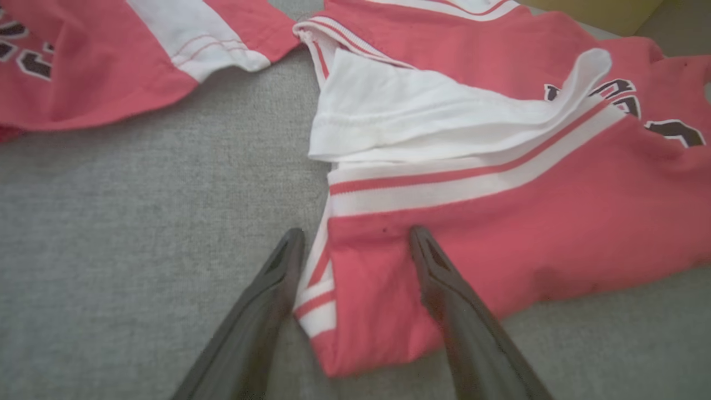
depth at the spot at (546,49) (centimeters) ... 18.8
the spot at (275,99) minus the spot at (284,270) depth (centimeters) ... 4.5
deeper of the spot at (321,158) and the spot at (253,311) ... spot at (321,158)
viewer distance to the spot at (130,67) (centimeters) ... 10.8
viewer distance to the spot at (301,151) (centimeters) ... 11.1
